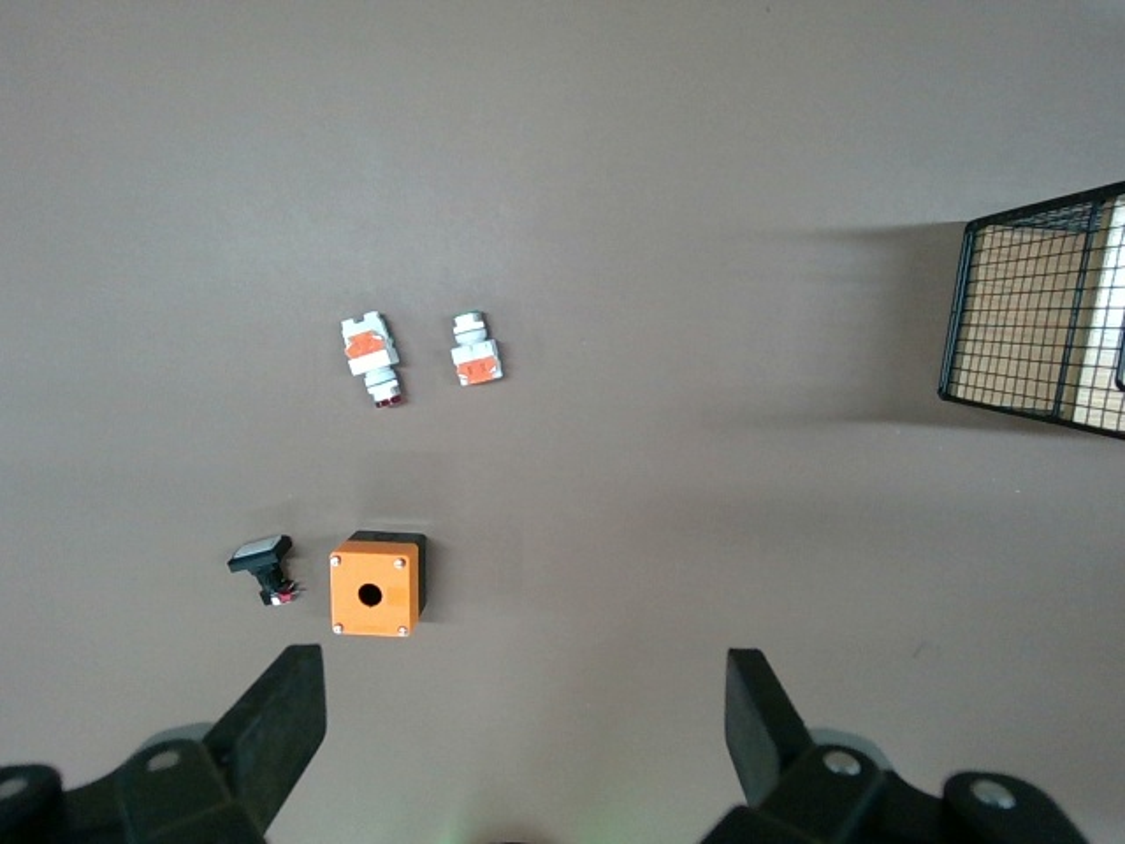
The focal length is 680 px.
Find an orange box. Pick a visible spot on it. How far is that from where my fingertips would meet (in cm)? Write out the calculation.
Where the fingertips would meet: at (525, 687), depth ≈ 16.4 cm
Orange box: at (377, 567), depth ≈ 60.0 cm
Forward = object depth - fingertip depth = 60.0 - 16.4 = 43.6 cm
Right of the fingertips ≈ -15.8 cm
Down from the fingertips ≈ 5.9 cm
Distance = √(forward² + right² + down²) = √(43.6² + (-15.8)² + 5.9²) = 46.7 cm
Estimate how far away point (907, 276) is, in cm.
60.1
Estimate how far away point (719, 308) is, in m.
0.613
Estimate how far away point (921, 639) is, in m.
0.656
